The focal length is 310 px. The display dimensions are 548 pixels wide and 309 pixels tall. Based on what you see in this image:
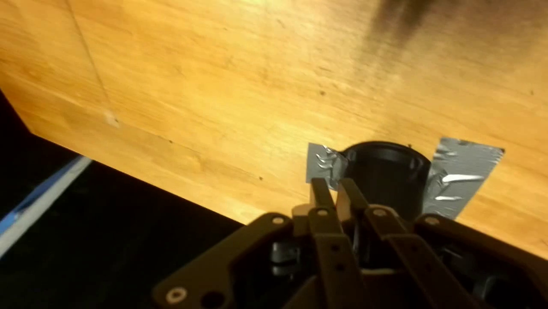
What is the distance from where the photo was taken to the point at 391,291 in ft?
0.288

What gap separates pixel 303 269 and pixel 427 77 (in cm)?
18.7

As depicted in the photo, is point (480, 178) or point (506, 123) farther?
point (480, 178)

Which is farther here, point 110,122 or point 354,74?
point 110,122

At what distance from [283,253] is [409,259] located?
1.77 inches

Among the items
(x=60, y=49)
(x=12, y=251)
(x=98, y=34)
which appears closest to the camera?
(x=98, y=34)

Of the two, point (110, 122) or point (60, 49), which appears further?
point (110, 122)

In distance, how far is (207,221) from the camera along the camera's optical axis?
0.660 metres

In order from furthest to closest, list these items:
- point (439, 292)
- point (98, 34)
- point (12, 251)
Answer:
point (12, 251), point (98, 34), point (439, 292)

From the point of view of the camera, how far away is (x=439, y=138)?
10.86 inches

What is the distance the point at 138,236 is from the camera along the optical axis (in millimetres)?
641

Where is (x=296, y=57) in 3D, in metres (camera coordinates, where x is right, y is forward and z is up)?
(0.018, 0.265, 0.083)

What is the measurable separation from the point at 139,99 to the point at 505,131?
1.236 ft

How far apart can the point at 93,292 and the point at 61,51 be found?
1.441 feet

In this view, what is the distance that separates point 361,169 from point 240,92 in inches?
5.61

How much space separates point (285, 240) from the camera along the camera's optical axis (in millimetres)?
116

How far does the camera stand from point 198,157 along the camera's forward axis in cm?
43.2

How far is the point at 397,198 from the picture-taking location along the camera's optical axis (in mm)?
294

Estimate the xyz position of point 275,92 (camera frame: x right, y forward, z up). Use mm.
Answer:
(1, 302, 61)

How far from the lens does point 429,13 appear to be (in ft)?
0.677

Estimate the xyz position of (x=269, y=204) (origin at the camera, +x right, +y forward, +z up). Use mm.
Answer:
(-9, 457, -70)

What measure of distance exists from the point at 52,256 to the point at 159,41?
0.529 m

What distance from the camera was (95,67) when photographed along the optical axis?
1.214 feet
